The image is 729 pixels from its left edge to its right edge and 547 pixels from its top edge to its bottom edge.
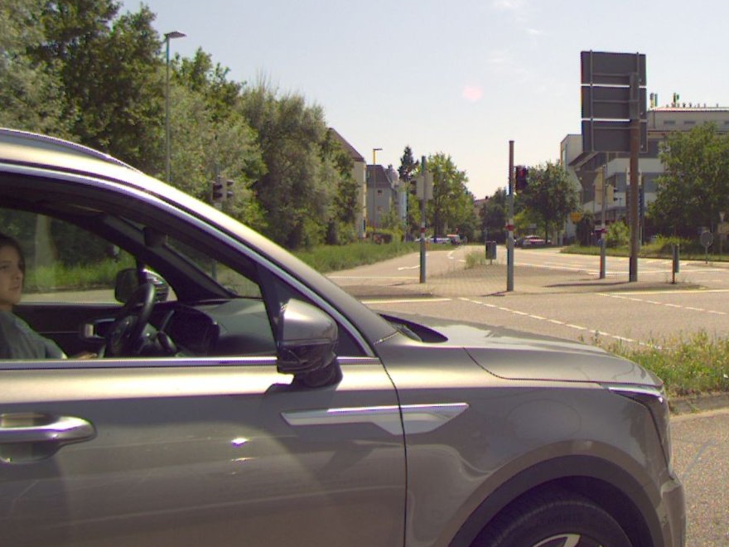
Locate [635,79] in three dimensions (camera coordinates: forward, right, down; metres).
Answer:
(24.29, 8.38, -5.74)

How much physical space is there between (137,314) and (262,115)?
42.0 metres

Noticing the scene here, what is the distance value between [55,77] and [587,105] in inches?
602

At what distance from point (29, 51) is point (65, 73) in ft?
4.03

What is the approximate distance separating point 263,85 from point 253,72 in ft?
3.12

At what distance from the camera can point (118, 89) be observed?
89.7 feet

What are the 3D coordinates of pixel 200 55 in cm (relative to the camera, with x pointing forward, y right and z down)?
(3685, -724, -939)

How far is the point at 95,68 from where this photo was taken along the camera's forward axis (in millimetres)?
27226

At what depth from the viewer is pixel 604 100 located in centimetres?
2409

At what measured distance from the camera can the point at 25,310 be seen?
326 centimetres

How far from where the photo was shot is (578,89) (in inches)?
945

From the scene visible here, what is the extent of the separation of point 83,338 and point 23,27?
2390cm

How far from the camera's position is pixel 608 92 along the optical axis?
79.1 feet

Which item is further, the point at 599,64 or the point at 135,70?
the point at 135,70

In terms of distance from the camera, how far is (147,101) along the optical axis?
28.4 meters

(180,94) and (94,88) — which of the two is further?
(180,94)

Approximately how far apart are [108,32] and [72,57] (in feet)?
5.15

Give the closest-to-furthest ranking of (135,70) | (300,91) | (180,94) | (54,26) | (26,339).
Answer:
1. (26,339)
2. (54,26)
3. (135,70)
4. (180,94)
5. (300,91)

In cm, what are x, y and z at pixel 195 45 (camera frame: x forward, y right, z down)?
(3654, -741, -978)

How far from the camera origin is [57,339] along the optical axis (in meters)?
3.31

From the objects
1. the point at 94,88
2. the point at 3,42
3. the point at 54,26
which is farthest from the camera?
the point at 94,88

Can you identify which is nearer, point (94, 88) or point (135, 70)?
point (94, 88)

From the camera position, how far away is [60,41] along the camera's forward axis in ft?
90.1
